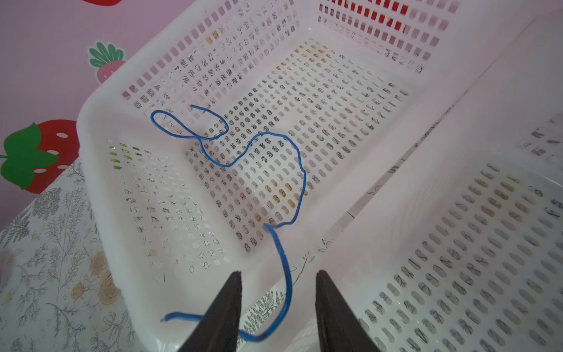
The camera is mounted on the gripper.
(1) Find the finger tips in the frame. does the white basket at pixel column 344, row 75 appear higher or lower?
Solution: higher
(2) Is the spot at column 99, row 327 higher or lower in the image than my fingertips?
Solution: lower
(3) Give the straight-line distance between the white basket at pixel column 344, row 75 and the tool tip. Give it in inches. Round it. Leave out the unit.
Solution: 10
